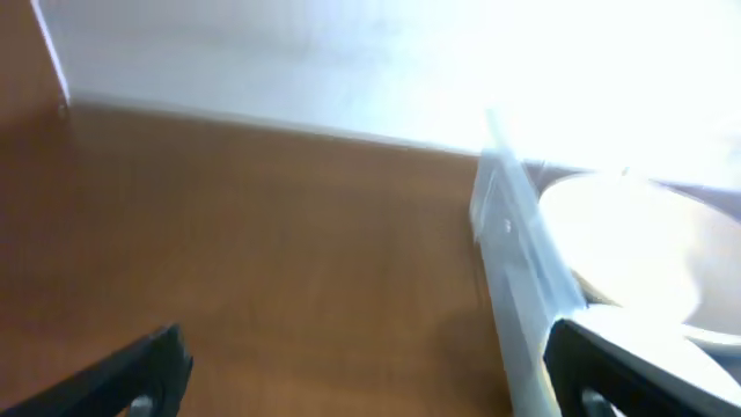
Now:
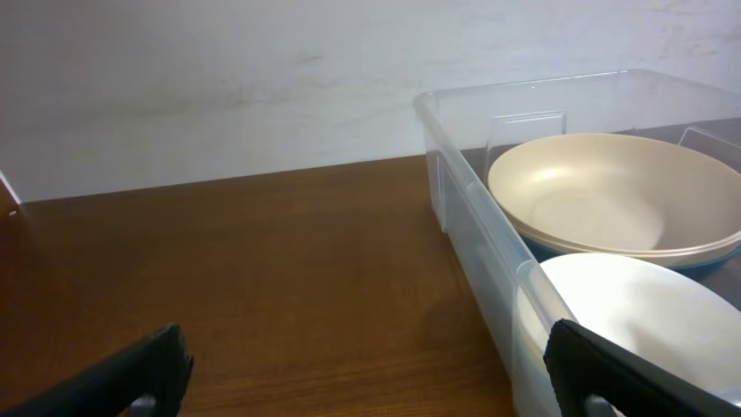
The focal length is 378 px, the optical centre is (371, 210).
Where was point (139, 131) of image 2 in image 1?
[197, 58]
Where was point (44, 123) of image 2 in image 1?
[107, 27]
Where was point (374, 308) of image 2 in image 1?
[394, 301]
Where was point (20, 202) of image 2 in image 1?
[68, 96]
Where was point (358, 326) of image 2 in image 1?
[375, 314]
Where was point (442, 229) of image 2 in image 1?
[475, 238]
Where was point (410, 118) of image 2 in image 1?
[467, 114]
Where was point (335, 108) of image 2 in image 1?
[395, 84]
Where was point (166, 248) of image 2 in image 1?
[201, 184]
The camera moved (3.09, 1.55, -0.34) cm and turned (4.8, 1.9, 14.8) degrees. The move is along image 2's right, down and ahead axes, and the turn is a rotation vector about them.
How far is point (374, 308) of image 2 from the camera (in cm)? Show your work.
Same point in image 1: (394, 301)
Lens distortion: small
Without the rotation = (394, 301) rotated by (-4.8, -1.9, -14.8) degrees = (409, 327)
Disparity in x = 409 - 374 = 35 px
Pixels from centre = 409 - 371 = 38 px
Depth = (focal length * move right - pixels from centre * move ahead) / disparity = (378 * 3.09 - 38 * (-0.34)) / 35 = (1168.02 - (-12.92)) / 35 = 1180.94 / 35 = 33.7 cm
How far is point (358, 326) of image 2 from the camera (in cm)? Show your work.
Same point in image 1: (375, 314)
Lens distortion: small
Without the rotation = (375, 314) rotated by (-4.8, -1.9, -14.8) degrees = (394, 345)
Disparity in x = 394 - 358 = 36 px
Pixels from centre = 394 - 371 = 23 px
Depth = (focal length * move right - pixels from centre * move ahead) / disparity = (378 * 3.09 - 23 * (-0.34)) / 36 = (1168.02 - (-7.82)) / 36 = 1175.84 / 36 = 32.7 cm
